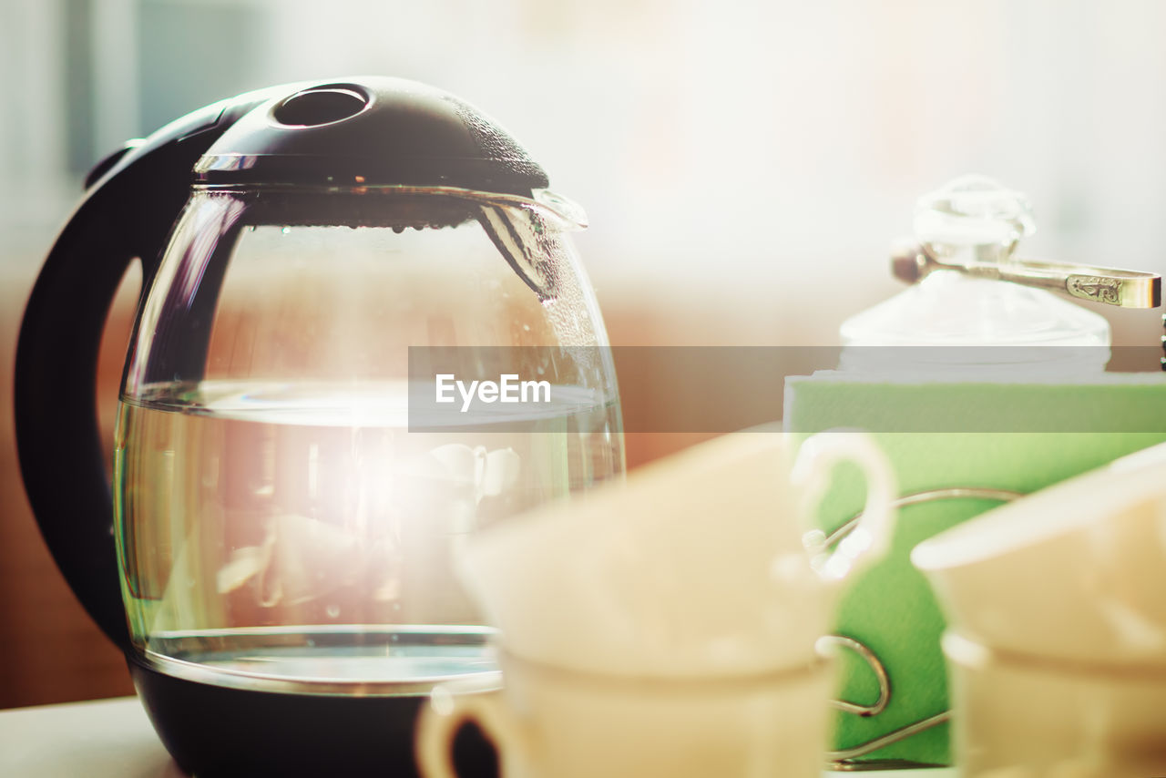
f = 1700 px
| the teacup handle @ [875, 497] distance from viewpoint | 417 mm |
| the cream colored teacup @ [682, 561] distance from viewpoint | 386 mm |
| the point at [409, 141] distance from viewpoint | 497 mm |
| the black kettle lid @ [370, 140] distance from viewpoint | 496 mm |
